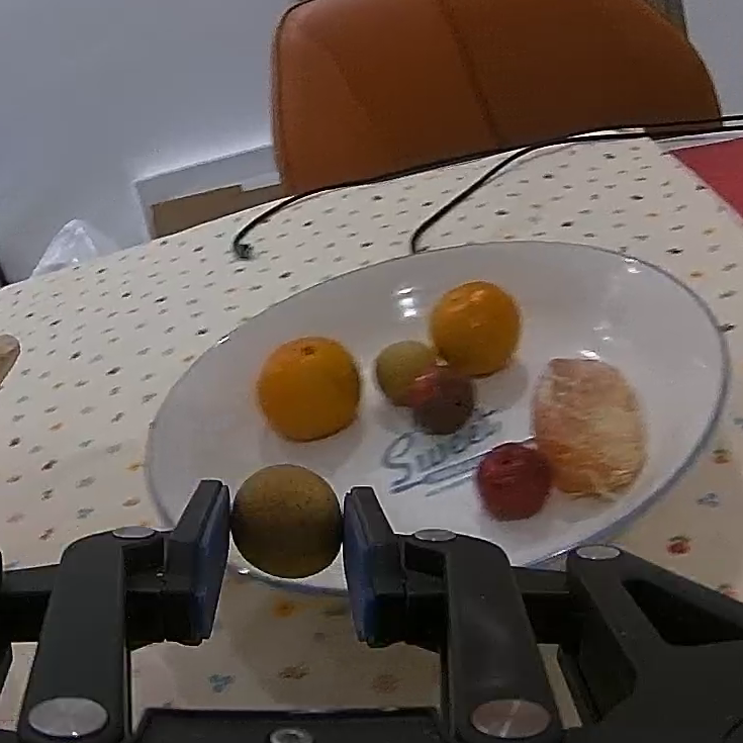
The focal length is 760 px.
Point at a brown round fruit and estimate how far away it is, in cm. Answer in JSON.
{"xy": [401, 361], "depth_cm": 28.9}
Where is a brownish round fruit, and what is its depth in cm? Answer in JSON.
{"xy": [283, 512], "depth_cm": 12.5}
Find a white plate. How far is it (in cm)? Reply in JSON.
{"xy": [610, 306], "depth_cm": 28.0}
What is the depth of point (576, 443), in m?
0.220
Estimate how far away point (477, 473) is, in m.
0.232
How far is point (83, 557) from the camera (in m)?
0.089
